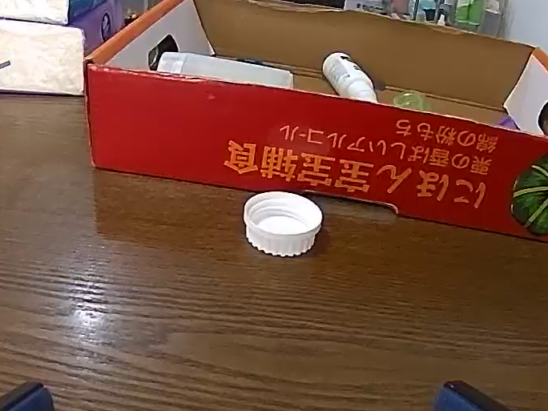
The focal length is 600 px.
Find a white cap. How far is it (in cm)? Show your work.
Position in the image: (281, 223)
Edges: (244, 219), (320, 228)
Apparent size = √((320 - 244)² + (228 - 219)²) = 77 px
Physical size ≈ 4.1 cm
Distance from the camera = focal length × physical size / apparent size = 600 × 4.1 / 77 = 31.9 cm
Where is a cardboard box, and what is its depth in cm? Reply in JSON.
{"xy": [477, 163], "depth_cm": 32.0}
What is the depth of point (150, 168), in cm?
36.2
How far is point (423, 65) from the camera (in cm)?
51.1
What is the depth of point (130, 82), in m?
0.327
